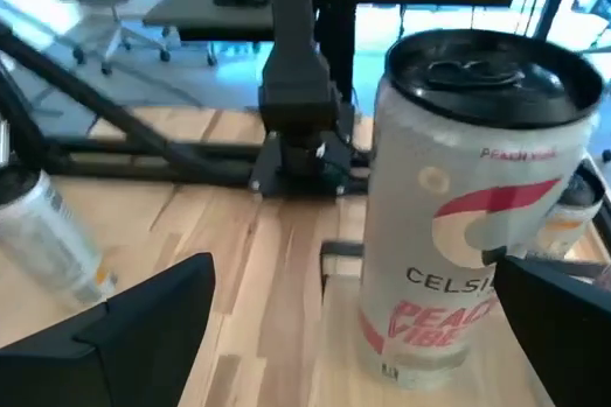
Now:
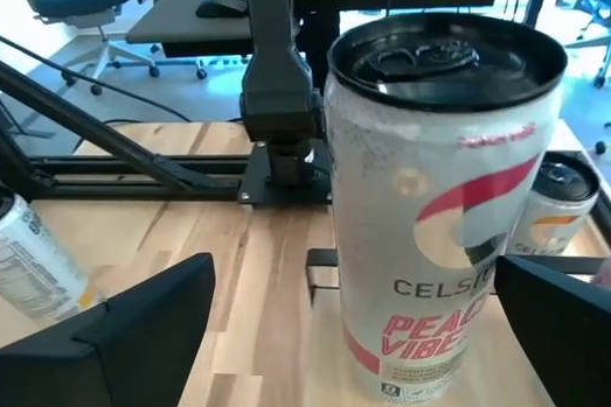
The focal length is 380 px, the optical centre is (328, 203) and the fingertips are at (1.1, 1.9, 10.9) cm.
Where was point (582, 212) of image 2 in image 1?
[586, 219]
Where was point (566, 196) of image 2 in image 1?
[571, 201]
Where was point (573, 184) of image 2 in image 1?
[579, 190]
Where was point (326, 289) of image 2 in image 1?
[337, 276]
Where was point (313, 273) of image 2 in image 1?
[324, 261]
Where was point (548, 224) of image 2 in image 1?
[552, 228]
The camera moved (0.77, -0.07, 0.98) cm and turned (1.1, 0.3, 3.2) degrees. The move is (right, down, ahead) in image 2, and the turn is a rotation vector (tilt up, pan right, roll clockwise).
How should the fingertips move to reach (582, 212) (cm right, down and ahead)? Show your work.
Same point in image 1: (586, 219)
Lens distortion: small
Without the rotation = (586, 219) rotated by (-1.1, -0.3, -3.2) degrees = (584, 212)
Disparity in x = 584 − 582 = 2 px, too small to triangulate
Depth by eye ≈ 26.3 cm
Right of the camera = (x − centre x) × depth ÷ focal length = (582 − 328) × 26.3 ÷ 380 = 17.6 cm
Down from the camera = (y − centre y) × depth ÷ focal length = (212 − 203) × 26.3 ÷ 380 = 0.6 cm
Offset = (right, down, depth) − fingertips = (17.6, 0.6, 26.3) − (1.1, 1.9, 10.9) = (16.5, -1.3, 15.4) cm
If I closed now, would that point be between the fingertips? no
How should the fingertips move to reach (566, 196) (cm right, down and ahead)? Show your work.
Same point in image 1: (571, 201)
Lens distortion: small
Without the rotation = (571, 201) rotated by (-1.1, -0.3, -3.2) degrees = (568, 195)
Disparity in x = 568 − 566 = 2 px, too small to triangulate
Depth by eye ≈ 25.9 cm
Right of the camera = (x − centre x) × depth ÷ focal length = (566 − 328) × 25.9 ÷ 380 = 16.2 cm
Down from the camera = (y − centre y) × depth ÷ focal length = (196 − 203) × 25.9 ÷ 380 = -0.5 cm
Offset = (right, down, depth) − fingertips = (16.2, -0.5, 25.9) − (1.1, 1.9, 10.9) = (15.1, -2.4, 15.0) cm
If I closed now, would that point be between the fingertips? no
